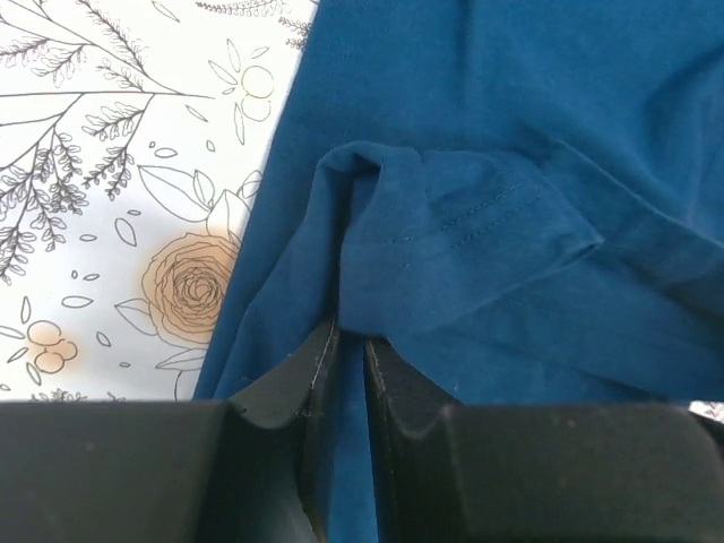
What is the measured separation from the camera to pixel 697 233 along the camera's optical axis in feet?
0.525

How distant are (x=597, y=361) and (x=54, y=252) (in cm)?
20.2

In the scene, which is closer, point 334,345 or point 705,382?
point 334,345

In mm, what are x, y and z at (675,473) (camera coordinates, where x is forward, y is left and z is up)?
(30, -22, -14)

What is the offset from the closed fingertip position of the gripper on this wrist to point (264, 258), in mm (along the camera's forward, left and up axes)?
(3, 29, 24)

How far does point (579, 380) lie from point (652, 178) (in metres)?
0.084

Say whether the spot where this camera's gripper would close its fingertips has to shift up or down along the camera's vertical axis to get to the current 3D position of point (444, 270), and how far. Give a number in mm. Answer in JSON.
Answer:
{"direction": "up", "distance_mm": 20}

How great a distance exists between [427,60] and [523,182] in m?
0.054

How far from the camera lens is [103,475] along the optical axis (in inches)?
1.19

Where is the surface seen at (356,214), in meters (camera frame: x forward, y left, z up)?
(0.150, -0.001, 0.021)

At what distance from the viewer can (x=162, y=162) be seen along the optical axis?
0.142 metres

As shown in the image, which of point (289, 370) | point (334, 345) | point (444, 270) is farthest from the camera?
point (444, 270)

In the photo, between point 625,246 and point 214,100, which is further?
point 625,246

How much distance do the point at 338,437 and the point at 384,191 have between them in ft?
0.291

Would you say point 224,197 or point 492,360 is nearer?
point 224,197

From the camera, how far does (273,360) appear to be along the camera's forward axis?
0.155 metres

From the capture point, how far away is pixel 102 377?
5.86 inches

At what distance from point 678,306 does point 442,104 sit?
12.9cm

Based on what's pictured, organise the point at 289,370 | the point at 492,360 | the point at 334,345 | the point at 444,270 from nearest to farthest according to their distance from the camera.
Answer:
1. the point at 289,370
2. the point at 334,345
3. the point at 444,270
4. the point at 492,360

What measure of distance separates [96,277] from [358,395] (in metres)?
0.096

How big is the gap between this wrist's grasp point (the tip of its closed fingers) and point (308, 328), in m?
0.014

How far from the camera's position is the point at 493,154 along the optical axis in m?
0.160

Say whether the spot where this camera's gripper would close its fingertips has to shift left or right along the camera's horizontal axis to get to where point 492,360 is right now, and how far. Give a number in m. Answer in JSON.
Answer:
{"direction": "right", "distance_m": 0.056}

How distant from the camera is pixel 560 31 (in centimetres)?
16.3

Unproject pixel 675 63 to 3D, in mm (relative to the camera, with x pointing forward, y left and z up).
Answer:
(173, -127, 84)

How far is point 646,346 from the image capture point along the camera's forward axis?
18.1 centimetres

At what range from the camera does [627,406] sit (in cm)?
3.4
